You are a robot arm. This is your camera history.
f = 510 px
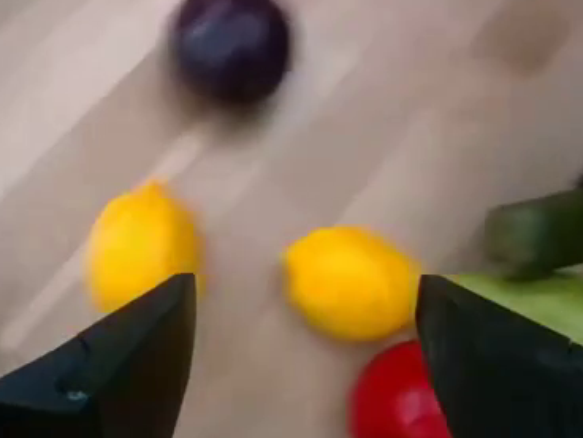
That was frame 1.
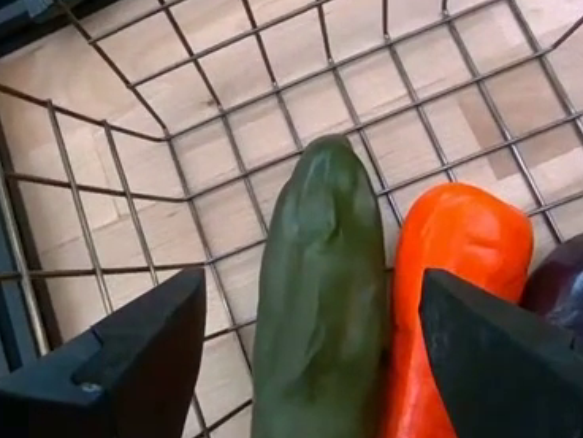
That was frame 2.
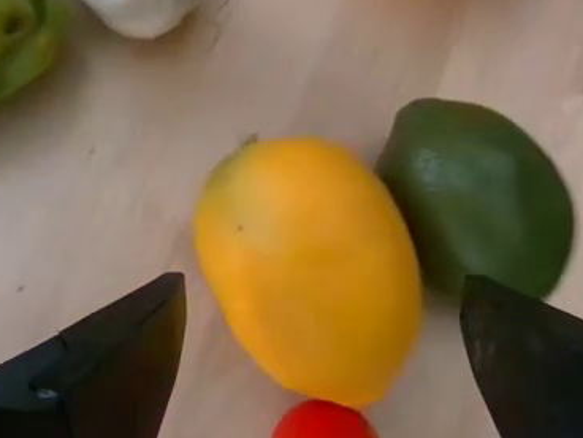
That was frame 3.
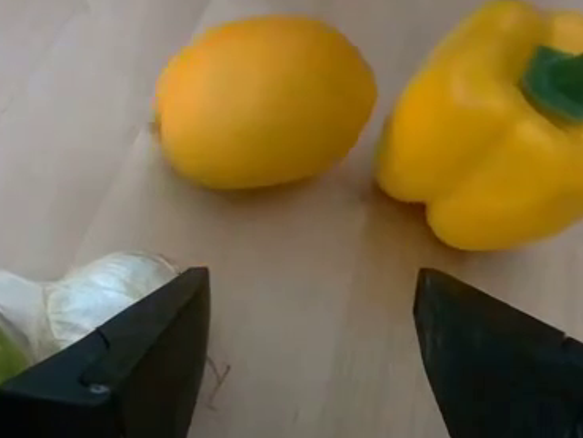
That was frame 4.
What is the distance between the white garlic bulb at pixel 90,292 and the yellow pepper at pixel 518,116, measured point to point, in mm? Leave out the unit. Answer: 129
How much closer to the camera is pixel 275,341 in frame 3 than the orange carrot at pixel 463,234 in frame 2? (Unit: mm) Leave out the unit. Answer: 34
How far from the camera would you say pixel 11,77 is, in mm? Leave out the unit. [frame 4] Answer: 185
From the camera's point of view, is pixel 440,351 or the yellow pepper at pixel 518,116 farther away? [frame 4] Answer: yellow pepper at pixel 518,116
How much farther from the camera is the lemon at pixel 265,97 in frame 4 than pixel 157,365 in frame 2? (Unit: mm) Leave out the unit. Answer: 76
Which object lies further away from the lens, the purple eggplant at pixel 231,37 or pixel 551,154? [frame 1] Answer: pixel 551,154
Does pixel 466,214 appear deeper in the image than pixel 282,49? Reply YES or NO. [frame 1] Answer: YES
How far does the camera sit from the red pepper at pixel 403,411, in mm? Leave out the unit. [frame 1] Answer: 211
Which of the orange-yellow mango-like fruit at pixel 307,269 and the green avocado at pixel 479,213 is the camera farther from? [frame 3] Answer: green avocado
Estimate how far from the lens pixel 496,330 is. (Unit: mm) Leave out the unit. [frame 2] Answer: 79
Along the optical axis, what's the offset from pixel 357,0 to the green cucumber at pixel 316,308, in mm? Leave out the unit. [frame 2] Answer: -56
